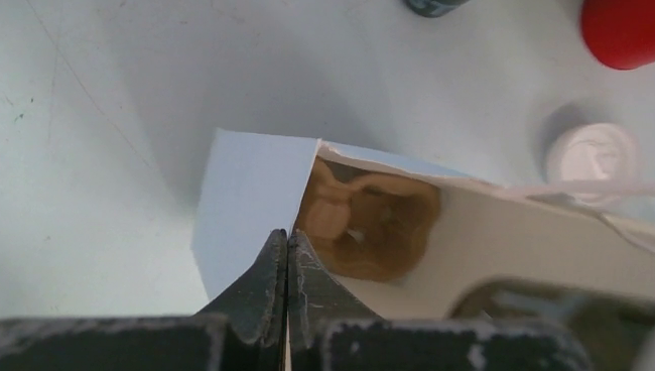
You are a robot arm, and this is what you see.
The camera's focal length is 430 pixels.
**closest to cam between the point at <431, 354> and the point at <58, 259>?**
the point at <431, 354>

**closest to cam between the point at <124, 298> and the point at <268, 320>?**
the point at <268, 320>

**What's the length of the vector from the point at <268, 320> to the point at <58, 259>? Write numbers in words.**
forty-two centimetres

